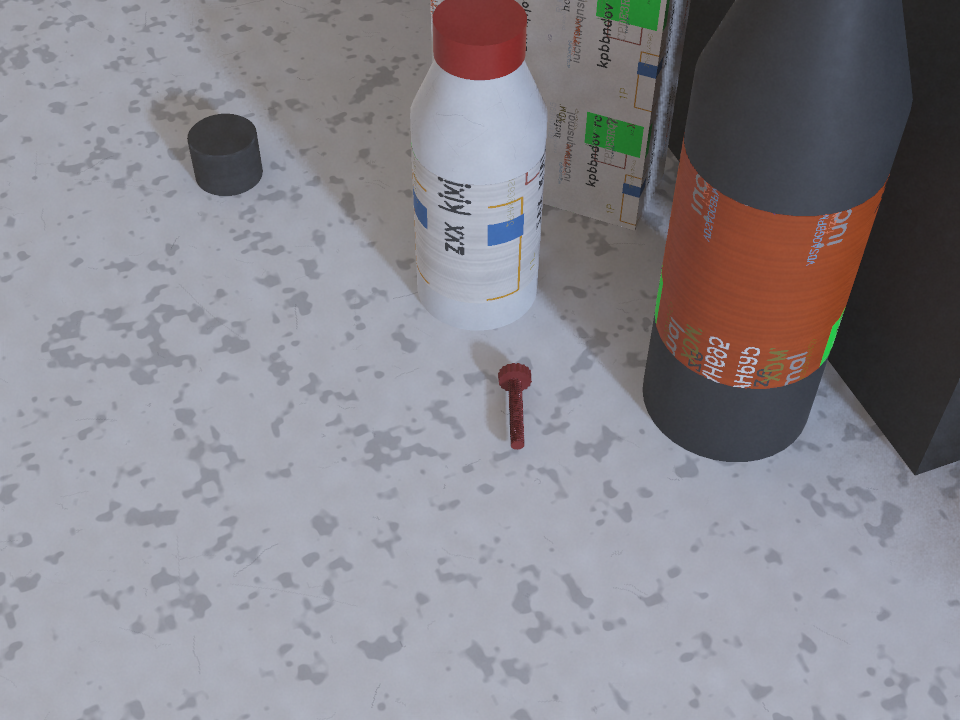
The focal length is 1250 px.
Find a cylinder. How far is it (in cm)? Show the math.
Location: (225, 154)
Endpoints: (217, 114), (233, 195)
Size in pixels = √((233 − 217)² + (195 − 114)²) = 83 px
True size ≈ 3.5 cm
Distance from the camera = focal length × true size ÷ size in pixels = 1250 × 3.5 ÷ 83 = 52.7 cm
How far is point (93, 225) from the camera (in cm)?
51.0
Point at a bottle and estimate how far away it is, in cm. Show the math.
Location: (478, 167)
Endpoints: (412, 165), (544, 165)
Size in pixels = 544 − 412 = 132 px
True size ≈ 4.5 cm
Distance from the camera = focal length × true size ÷ size in pixels = 1250 × 4.5 ÷ 132 = 42.6 cm
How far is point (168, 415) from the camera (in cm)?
44.6
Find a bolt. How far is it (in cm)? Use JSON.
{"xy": [515, 385], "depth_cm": 44.5}
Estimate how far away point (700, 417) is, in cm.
42.2
